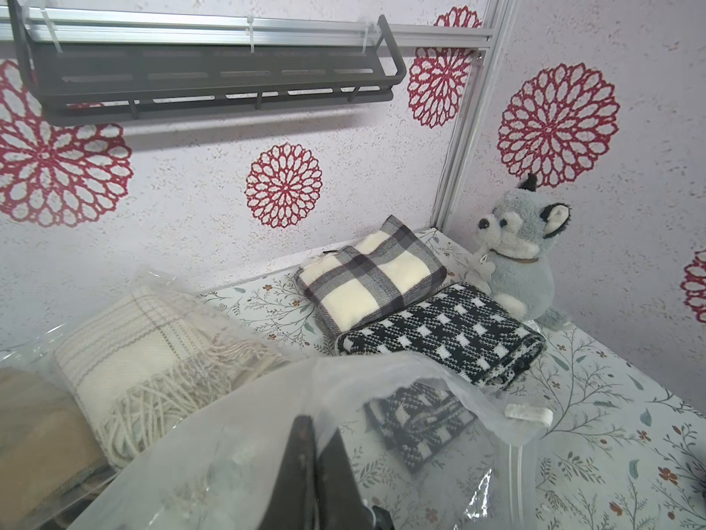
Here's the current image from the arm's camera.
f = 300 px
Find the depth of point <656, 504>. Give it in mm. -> 377 millimetres.
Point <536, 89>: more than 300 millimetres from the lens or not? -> Yes.
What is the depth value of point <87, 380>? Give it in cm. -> 32.7 centimetres.
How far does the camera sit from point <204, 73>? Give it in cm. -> 36.6 centimetres.
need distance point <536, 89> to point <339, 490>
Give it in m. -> 0.735 metres.
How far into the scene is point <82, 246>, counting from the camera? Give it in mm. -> 432 millimetres.
